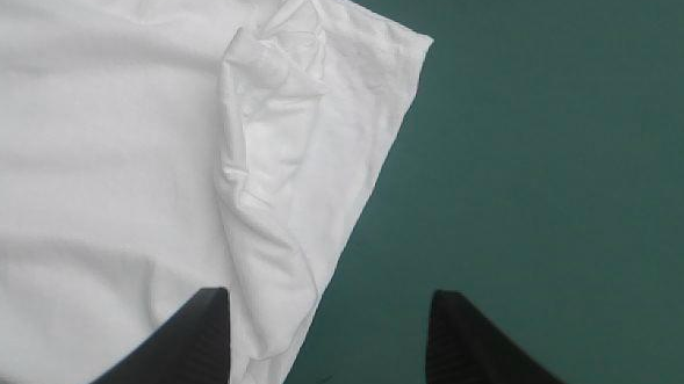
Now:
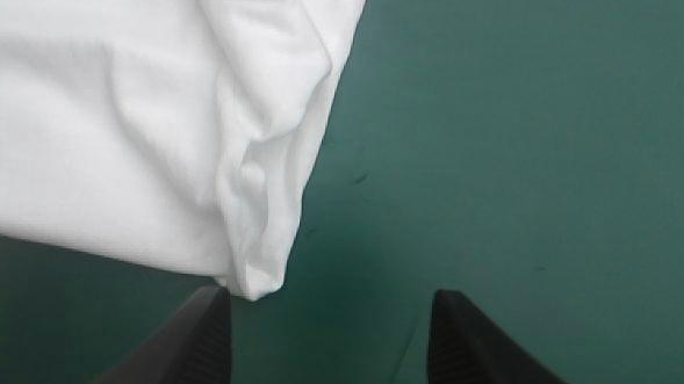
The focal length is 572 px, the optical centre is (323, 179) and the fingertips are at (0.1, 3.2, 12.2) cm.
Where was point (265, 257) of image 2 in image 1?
out of view
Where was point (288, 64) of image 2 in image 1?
[286, 300]
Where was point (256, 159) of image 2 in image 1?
[251, 372]
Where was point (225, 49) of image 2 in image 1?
[240, 278]
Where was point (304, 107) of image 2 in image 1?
[293, 335]
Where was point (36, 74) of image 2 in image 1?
[90, 272]
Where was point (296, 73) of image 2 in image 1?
[291, 308]
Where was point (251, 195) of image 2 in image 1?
out of view
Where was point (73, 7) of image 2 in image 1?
[128, 225]
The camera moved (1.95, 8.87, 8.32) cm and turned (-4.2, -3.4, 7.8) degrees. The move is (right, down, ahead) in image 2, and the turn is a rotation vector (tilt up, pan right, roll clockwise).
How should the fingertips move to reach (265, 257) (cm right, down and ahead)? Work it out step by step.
In image 1: out of view, so can't triangulate
Estimated depth: about 23.8 cm
Right of the camera = (x - centre x) * depth / focal length = (265 - 323) * 23.8 / 572 = -2.4 cm
Down from the camera = (y - centre y) * depth / focal length = (257 - 179) * 23.8 / 572 = 3.2 cm
From the fingertips = (right, down, depth) - fingertips = (-2.4, 3.2, 23.8) - (0.1, 3.2, 12.2) = (-2.5, 0.0, 11.6) cm
Would closing now pinch that exact spot? no
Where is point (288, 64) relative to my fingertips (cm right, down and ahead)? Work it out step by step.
In image 1: (286, 300)
Lens distortion: small
With the camera's turn undone = (286, 300) rotated by (4.2, 3.4, -7.8) degrees = (334, 258)
Parallax in y = 258 - 64 = 194 px
Pixels from centre = 258 - 179 = 79 px
Depth = (focal length * move down - pixels from centre * move ahead) / parallax = (572 * 8.87 - 79 * 8.32) / 194 = (5073.64 - 657.28) / 194 = 4416.36 / 194 = 22.8 cm
Right of the camera = (x - centre x) * depth / focal length = (288 - 323) * 22.8 / 572 = -1.4 cm
Down from the camera = (y - centre y) * depth / focal length = (64 - 179) * 22.8 / 572 = -4.6 cm
From the fingertips = (right, down, depth) - fingertips = (-1.4, -4.6, 22.8) - (0.1, 3.2, 12.2) = (-1.5, -7.8, 10.6) cm
Would closing now pinch that exact spot? no
